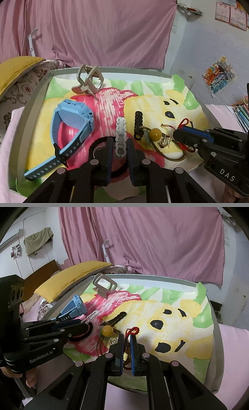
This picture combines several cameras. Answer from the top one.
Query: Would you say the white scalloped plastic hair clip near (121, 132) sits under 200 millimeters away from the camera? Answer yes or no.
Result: Yes
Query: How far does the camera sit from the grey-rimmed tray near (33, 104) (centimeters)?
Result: Its depth is about 13.0 centimeters.
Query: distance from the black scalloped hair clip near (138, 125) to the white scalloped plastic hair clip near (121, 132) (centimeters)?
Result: That's roughly 4.2 centimeters.
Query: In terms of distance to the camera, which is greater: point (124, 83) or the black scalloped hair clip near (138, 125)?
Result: It would be point (124, 83).
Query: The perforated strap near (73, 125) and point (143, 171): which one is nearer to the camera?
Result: That would be point (143, 171).
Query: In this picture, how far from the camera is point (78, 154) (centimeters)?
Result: About 11.1 centimeters from the camera.
